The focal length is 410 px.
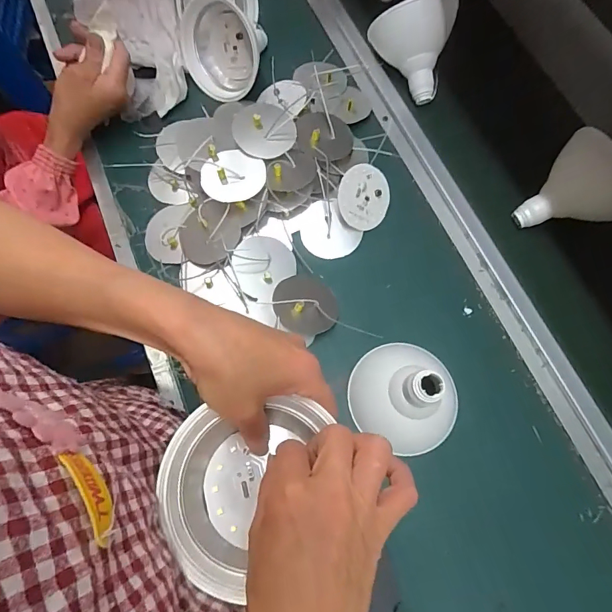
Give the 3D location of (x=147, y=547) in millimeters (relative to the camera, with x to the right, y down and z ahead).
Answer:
(-72, 109, 185)

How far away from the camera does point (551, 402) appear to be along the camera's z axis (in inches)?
17.26

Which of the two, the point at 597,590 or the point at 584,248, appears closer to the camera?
the point at 597,590

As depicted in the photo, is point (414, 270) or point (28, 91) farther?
point (28, 91)

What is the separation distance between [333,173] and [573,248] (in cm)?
31.6

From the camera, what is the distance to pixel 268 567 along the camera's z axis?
0.617 feet

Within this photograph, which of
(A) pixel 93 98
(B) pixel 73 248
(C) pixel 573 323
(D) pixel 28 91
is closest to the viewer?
(B) pixel 73 248

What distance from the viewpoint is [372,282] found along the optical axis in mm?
482

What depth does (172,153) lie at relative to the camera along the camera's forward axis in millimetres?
508

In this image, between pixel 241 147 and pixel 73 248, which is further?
pixel 241 147

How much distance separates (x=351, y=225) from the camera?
485 mm

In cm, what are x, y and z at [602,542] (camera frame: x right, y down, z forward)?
(29.0, 23.2, 40.1)

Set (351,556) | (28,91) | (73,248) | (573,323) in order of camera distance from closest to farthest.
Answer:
(351,556) < (73,248) < (573,323) < (28,91)

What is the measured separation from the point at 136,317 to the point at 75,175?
0.384 m

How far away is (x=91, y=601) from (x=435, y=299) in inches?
16.56

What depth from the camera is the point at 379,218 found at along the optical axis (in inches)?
19.57

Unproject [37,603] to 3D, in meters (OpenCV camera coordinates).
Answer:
(-0.076, 0.084, 0.116)

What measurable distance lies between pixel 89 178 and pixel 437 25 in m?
0.481

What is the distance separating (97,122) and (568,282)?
0.629 metres

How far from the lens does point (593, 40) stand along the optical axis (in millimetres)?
589

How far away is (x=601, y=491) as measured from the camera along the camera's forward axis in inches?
16.36

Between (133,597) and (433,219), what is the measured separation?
0.464 m
